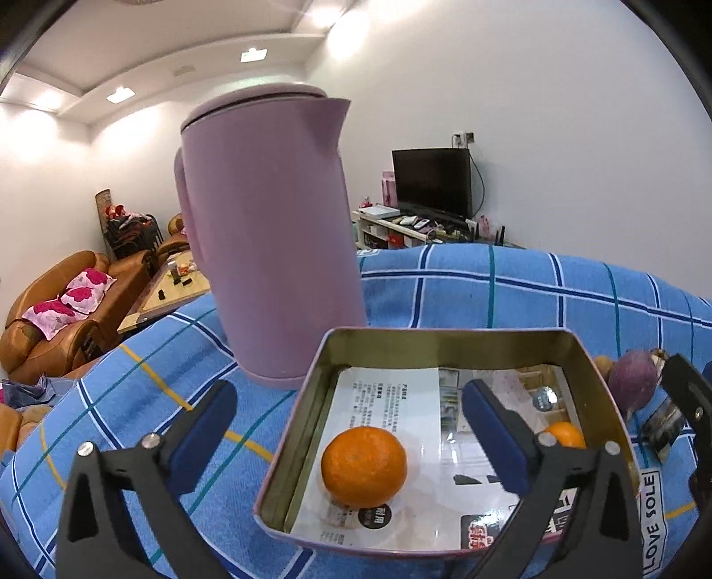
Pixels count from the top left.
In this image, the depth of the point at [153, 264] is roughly 264 cm.
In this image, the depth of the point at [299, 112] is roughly 14 cm.
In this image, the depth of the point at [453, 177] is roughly 149 cm.
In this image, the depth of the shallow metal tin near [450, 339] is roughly 19 cm.
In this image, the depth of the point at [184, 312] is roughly 31 cm.
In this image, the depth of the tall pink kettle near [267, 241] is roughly 17 cm.
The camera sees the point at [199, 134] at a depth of 13 cm.
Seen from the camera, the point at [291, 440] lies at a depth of 13 cm.
